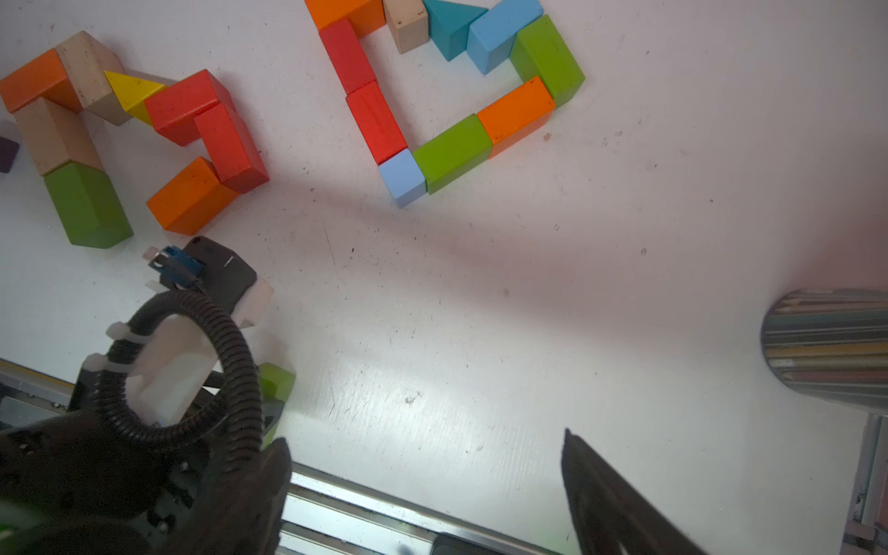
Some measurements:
Operator: How long is the orange brick at (x=190, y=194) at its longest point?
Robot: roughly 61 millimetres
Operator: What is the distance between the camera and the orange brick at (x=190, y=194)?
Robot: roughly 261 millimetres
Operator: Range to the green brick at (x=86, y=206)?
Robot: roughly 263 millimetres
